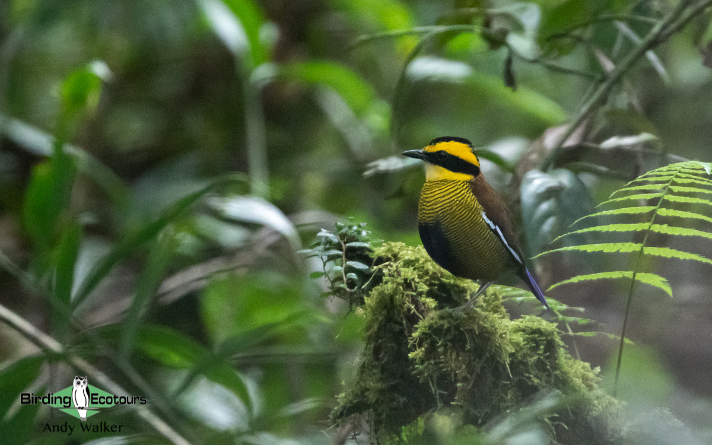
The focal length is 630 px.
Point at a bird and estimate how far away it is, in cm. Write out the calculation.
Location: (466, 217)
Endpoints: (429, 143), (547, 308)
Size in pixels = √((547 - 429)² + (308 - 143)²) = 203 px
Physical size ≈ 17.5 cm
Depth = focal length · physical size / size in pixels = 630 · 17.5 / 203 = 54.3 cm
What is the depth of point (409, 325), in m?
0.564
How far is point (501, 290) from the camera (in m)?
0.564
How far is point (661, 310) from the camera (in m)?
0.635
